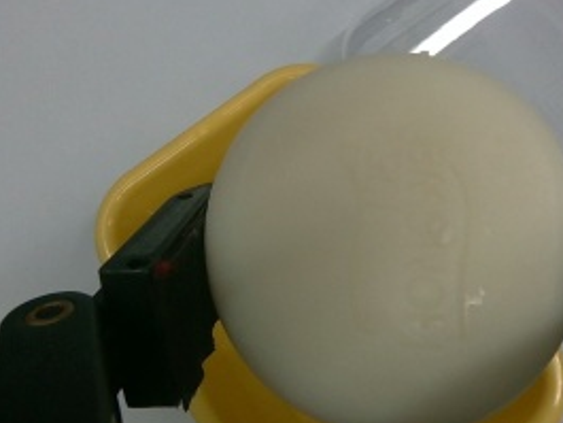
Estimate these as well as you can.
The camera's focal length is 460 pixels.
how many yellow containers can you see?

there's one yellow container.

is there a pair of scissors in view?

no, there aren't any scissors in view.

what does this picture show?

a smooth, round cream-colored object is next to a black gripper finger, above a yellow container, with something clear and shiny behind it on a pale surface.

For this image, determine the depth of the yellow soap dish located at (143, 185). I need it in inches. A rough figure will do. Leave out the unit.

6

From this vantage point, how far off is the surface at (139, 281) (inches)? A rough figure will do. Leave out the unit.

3

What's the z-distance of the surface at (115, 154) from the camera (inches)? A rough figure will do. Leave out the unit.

8

